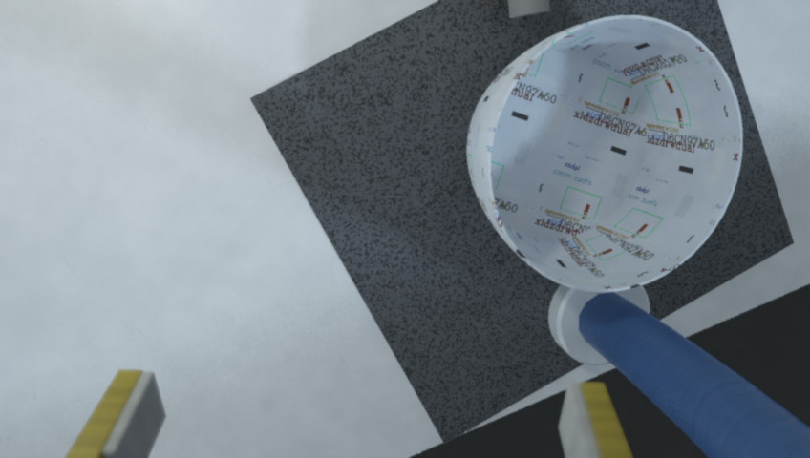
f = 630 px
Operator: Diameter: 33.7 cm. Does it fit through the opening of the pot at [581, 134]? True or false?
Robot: False.
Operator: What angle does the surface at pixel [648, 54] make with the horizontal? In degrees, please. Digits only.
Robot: 80
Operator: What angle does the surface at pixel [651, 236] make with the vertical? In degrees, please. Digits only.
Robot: 8
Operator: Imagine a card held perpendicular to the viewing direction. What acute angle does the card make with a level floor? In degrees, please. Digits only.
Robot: 17
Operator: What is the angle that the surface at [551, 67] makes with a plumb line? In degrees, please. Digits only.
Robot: 90
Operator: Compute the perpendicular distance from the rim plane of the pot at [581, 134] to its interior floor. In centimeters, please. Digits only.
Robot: 9.6
